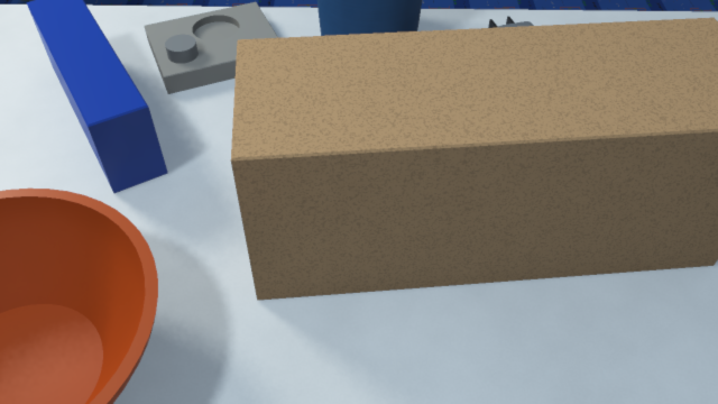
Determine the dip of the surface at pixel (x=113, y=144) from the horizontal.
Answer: Approx. 90 deg.
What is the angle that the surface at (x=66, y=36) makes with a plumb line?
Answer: Approx. 90 deg.
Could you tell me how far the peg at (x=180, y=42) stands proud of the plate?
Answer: Approx. 0.009 m.
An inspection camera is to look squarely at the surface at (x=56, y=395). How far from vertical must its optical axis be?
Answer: Approx. 0 deg.
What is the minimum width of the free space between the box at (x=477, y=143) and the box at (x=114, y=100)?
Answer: Approx. 0.049 m.
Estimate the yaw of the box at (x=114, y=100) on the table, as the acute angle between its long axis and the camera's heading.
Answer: Approx. 32 deg.
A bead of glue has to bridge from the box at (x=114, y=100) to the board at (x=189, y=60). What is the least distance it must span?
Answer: Approx. 0.024 m.
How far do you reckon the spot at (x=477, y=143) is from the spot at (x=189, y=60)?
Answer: Approx. 0.224 m.
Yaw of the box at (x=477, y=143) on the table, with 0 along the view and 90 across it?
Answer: Approx. 84 deg.
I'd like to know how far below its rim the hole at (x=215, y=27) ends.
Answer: Approx. 0.005 m.
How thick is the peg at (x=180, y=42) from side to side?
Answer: Approx. 0.018 m.
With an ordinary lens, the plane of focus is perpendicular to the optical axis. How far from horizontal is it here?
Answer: Approx. 43 deg.
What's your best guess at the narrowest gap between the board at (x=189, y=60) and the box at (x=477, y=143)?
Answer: Approx. 0.093 m.
